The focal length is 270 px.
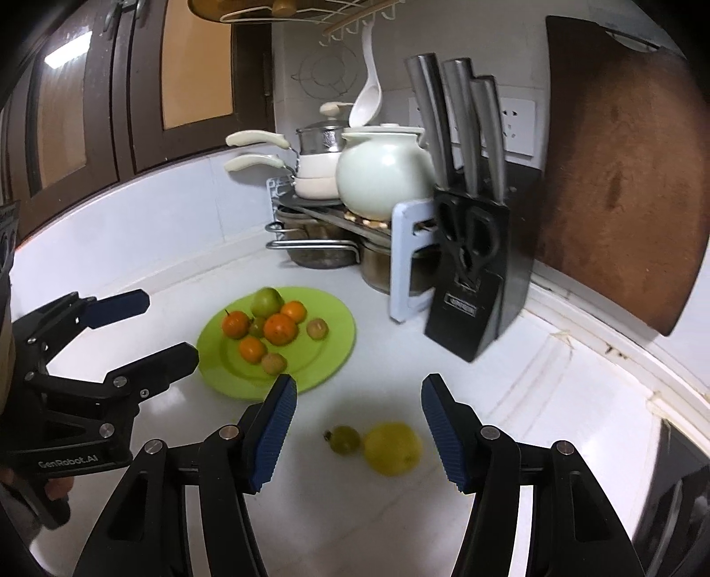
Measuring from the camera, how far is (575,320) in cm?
33.0

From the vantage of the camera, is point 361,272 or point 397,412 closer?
point 397,412

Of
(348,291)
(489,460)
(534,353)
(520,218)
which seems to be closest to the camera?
(489,460)

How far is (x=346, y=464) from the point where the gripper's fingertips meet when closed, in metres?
0.146

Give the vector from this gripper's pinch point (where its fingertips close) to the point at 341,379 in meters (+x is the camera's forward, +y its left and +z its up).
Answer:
(0.181, 0.021, -0.049)

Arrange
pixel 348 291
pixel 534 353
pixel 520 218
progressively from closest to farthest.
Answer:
pixel 520 218 < pixel 534 353 < pixel 348 291

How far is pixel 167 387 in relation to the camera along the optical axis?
4.14 inches

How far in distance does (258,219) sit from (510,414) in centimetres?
62.5

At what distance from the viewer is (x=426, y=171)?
301 mm

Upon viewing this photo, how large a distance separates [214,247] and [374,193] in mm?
421

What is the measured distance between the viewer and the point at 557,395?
26.1cm

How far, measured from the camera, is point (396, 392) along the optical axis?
293 millimetres

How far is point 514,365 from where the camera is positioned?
1.022 ft

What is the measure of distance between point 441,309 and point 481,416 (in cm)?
13.9

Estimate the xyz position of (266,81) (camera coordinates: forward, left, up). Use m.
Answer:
(0.475, 0.225, 0.548)

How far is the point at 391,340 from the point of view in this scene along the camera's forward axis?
36.3 centimetres

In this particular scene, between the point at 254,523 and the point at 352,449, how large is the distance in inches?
4.59

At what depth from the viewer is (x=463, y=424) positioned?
0.271 feet

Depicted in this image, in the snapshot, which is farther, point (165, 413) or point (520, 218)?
point (165, 413)

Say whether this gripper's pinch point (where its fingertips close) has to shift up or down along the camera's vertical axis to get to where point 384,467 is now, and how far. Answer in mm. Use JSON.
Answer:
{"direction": "down", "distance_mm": 95}

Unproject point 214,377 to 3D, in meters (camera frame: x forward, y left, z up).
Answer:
(0.289, 0.174, -0.087)

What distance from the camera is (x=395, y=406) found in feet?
0.910

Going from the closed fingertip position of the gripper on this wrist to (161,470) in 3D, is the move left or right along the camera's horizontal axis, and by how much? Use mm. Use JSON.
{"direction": "left", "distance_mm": 58}

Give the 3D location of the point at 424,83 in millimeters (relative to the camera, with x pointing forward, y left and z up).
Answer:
(167, -54, 184)

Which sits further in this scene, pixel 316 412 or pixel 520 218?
pixel 316 412

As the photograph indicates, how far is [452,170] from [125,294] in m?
0.298

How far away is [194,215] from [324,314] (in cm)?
38.7
